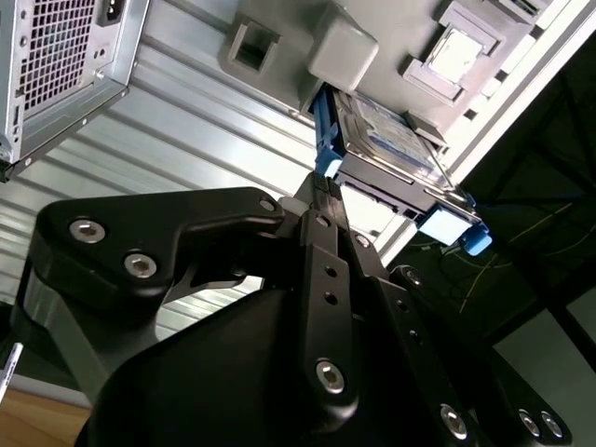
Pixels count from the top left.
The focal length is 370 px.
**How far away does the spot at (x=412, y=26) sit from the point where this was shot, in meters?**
about 0.298 meters

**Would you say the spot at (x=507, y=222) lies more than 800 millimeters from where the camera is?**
yes

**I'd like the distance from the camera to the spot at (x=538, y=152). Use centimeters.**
about 119.8 centimeters

